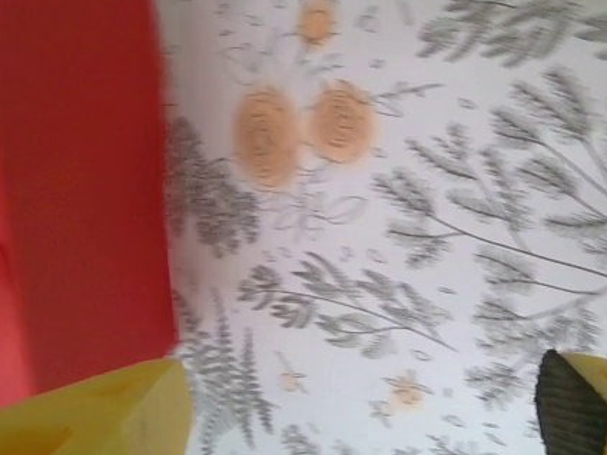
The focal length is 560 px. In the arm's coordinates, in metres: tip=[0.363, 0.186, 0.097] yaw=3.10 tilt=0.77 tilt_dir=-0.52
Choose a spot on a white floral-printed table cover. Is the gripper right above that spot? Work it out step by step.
White floral-printed table cover: pixel (491, 67)
Spot straight below the gripper: (559, 268)
Error right in the picture ≈ -0.020 m
Error up in the picture ≈ 0.056 m
Picture right, in the arm's axes = (cos(yaw), sin(yaw)) = (cos(3.10), sin(3.10)) = (-0.999, 0.042)
Picture up, in the arm's axes = (-sin(yaw), cos(yaw)) = (-0.042, -0.999)
Move = error right × picture right + error up × picture up = -0.020 × (-0.999, 0.042) + 0.056 × (-0.042, -0.999) = (0.018, -0.057) m
New position = tip + move = (0.363, 0.186) + (0.018, -0.057) = (0.381, 0.129) m
Distance to move = √(0.018² + (-0.057)²) = 0.060 m
Lined up (within 0.02 m)? 0.060 ≥ 0.02, so no
